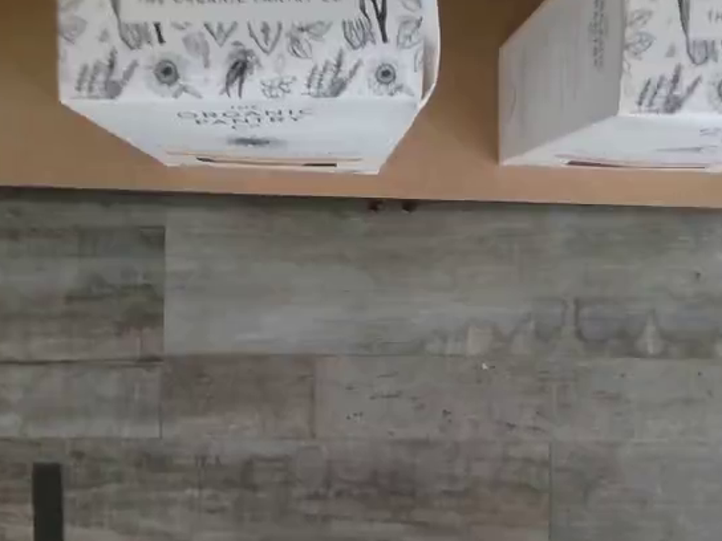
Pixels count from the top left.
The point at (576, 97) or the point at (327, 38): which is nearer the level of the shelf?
The point at (576, 97)

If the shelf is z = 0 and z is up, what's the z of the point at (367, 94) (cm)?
About 18.3 centimeters

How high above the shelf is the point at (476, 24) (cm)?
About 0.0 centimeters

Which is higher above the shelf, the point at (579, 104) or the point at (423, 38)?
The point at (423, 38)

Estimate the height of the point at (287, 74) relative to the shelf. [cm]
About 18.6 centimeters

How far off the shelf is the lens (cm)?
About 44.6 centimeters

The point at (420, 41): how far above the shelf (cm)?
About 19.0 centimeters

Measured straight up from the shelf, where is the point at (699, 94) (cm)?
About 18.2 centimeters

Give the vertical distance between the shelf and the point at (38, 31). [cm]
About 0.0 centimeters

